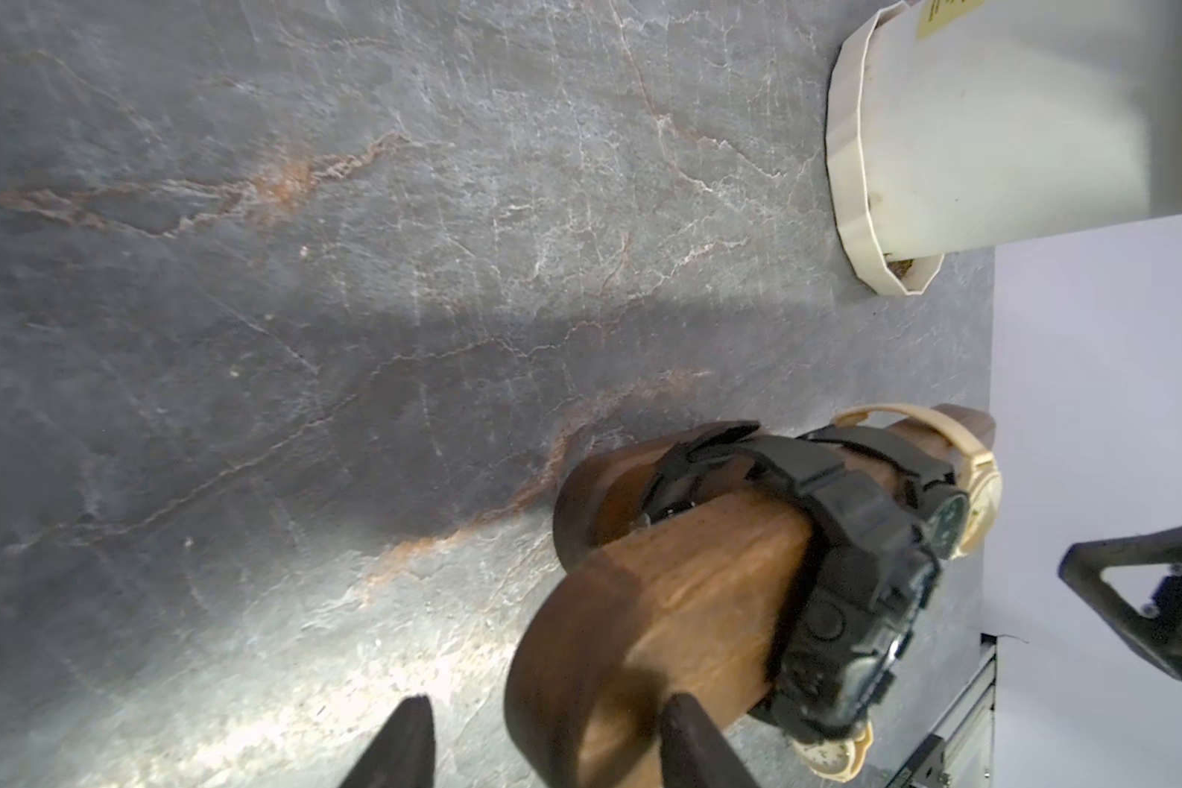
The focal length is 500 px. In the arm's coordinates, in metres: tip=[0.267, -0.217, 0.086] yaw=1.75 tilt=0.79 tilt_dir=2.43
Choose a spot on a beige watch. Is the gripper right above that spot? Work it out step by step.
Beige watch: pixel (981, 479)
Spot straight below the gripper: (537, 725)
Error right in the image ≈ 0.173 m
Error up in the image ≈ 0.037 m
Image right, in the arm's axes = (cos(yaw), sin(yaw)) = (cos(1.75), sin(1.75)) = (-0.178, 0.984)
Image up, in the arm's axes = (-sin(yaw), cos(yaw)) = (-0.984, -0.178)
Move = error right × image right + error up × image up = 0.173 × (-0.178, 0.984) + 0.037 × (-0.984, -0.178) = (-0.067, 0.164) m
Goal = tip + move = (0.267, -0.217) + (-0.067, 0.164) = (0.200, -0.053) m
Distance to move = √((-0.067)² + 0.164²) = 0.177 m
Lined up (within 0.02 m)? 0.177 ≥ 0.02, so no
